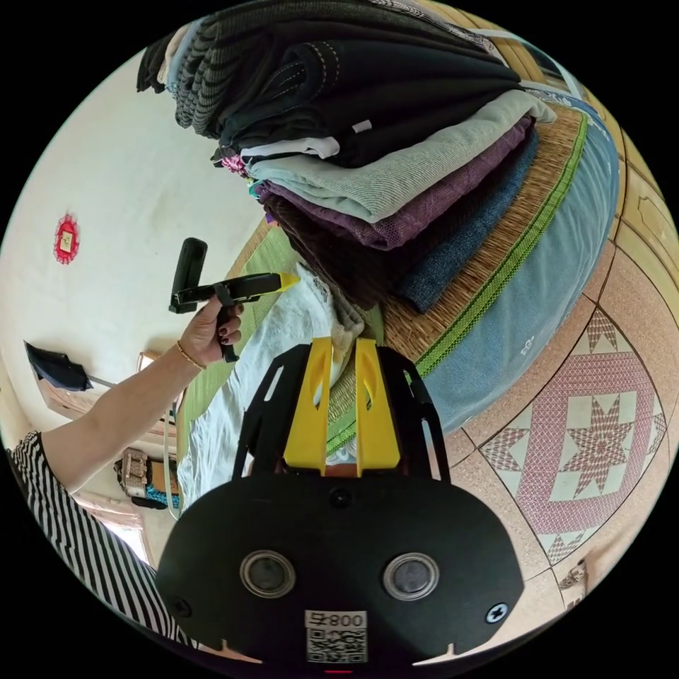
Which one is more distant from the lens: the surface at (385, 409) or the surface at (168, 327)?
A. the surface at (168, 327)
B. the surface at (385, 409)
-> A
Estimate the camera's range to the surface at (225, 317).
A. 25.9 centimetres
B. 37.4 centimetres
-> A
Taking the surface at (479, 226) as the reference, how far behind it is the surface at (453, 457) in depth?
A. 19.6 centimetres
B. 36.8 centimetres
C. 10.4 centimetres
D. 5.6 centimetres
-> B
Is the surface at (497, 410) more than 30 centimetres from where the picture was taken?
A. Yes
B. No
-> A
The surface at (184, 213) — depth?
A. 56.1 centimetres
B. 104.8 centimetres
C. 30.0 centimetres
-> A
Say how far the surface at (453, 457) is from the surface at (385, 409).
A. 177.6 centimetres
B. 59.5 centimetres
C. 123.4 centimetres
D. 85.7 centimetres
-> B
